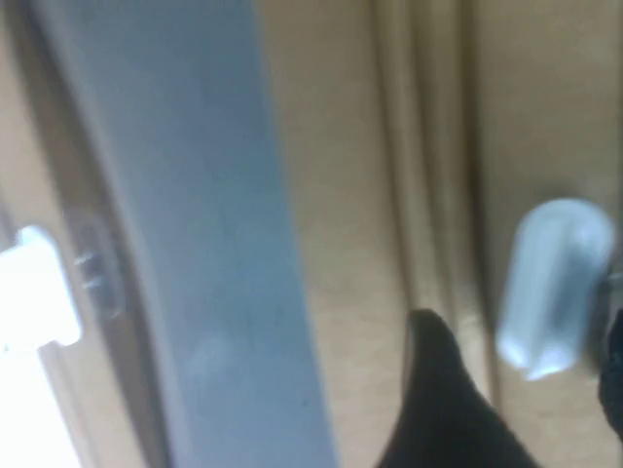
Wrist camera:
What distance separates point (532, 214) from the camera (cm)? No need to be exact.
12 cm

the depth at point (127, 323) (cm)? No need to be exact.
19 cm

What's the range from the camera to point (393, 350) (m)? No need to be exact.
0.14 m

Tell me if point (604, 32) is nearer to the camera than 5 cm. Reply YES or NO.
NO

